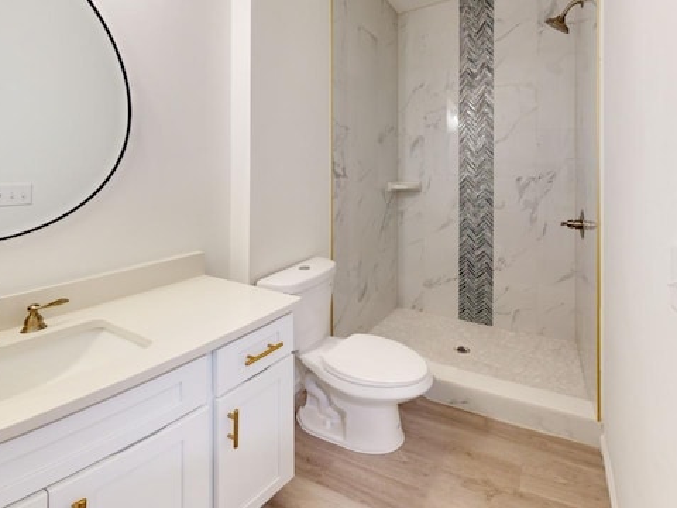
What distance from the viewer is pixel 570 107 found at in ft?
7.93

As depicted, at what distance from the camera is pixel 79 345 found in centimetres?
116

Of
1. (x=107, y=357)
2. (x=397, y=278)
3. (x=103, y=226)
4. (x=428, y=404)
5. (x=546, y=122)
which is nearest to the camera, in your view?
(x=107, y=357)

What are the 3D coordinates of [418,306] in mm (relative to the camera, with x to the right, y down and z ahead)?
(669, 439, 3178)

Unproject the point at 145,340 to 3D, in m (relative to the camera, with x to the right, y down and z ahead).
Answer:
(-0.49, 0.22, 1.06)

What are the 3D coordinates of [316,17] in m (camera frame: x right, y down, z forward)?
(-0.11, -1.23, 2.05)

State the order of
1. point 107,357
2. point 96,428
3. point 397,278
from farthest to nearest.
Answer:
point 397,278, point 107,357, point 96,428

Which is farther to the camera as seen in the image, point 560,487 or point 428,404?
point 428,404

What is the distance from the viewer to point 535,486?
4.76ft

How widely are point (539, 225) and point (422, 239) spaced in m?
0.88

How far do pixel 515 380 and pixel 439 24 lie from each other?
2524mm

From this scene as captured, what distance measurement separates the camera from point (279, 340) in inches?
50.0

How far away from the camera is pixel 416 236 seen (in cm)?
312

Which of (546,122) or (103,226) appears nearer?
(103,226)

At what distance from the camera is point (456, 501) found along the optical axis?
1406mm

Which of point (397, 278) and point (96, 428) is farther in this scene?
point (397, 278)

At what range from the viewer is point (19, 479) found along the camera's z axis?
75cm

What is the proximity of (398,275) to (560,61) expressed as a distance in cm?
190

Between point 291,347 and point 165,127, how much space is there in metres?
0.93

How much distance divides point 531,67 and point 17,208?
279cm

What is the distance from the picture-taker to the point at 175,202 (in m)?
1.56

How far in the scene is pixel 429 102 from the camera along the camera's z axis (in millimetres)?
2943

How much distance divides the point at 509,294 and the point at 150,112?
8.10ft
